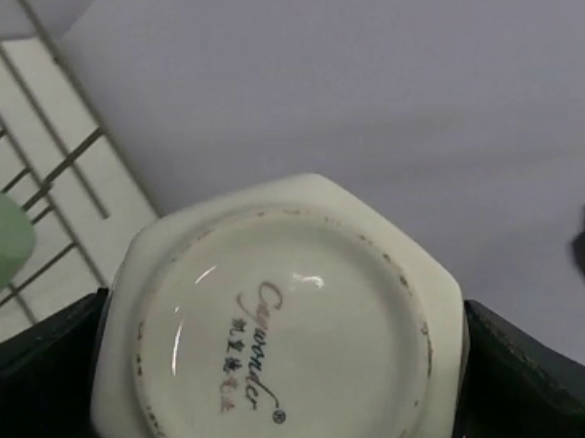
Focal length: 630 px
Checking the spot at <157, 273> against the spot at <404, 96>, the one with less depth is the spot at <157, 273>.
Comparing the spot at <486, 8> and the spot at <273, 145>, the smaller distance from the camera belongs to the spot at <486, 8>.
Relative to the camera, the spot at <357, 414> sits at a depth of 10.1cm.
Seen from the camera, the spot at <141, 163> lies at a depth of 76.3cm.
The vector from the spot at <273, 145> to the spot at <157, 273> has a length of 59.3cm.
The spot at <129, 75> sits 73.1cm from the camera.
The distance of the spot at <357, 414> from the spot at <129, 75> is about 69.0cm.
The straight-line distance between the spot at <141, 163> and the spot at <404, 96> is 33.0cm.
